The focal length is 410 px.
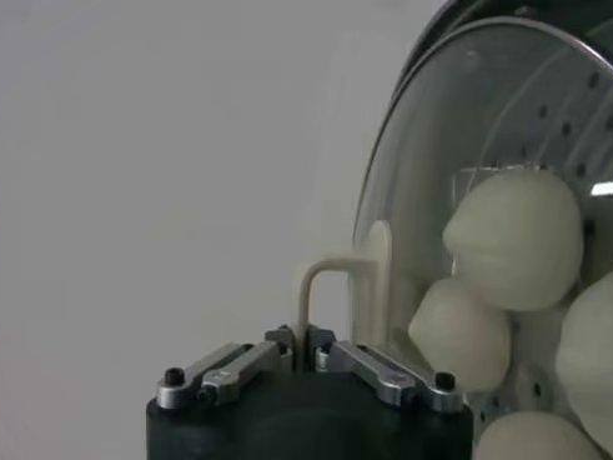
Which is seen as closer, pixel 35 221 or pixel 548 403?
pixel 548 403

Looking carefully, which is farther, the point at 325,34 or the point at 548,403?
the point at 325,34

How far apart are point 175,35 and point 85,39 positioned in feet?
0.34

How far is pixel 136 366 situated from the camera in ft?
1.54

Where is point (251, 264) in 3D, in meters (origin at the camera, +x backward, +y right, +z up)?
(-0.486, -0.066, -0.041)

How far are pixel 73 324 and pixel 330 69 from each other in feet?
1.39

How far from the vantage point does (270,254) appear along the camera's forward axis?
0.49 metres

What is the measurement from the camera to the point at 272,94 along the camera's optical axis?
485mm

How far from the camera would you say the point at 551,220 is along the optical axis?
0.679 feet

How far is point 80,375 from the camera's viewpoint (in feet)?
1.51

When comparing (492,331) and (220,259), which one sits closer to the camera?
(492,331)

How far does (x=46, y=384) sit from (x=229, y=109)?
1.256ft

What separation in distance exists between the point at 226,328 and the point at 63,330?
0.19 m

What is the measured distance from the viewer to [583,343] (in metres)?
0.14

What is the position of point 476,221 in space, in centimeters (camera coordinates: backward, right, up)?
(-21.8, 8.8, 0.4)

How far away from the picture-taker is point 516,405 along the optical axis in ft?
0.81

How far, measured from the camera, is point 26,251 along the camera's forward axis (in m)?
0.45

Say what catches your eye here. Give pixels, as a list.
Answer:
- glass [468, 150]
- thin handle bar [300, 330]
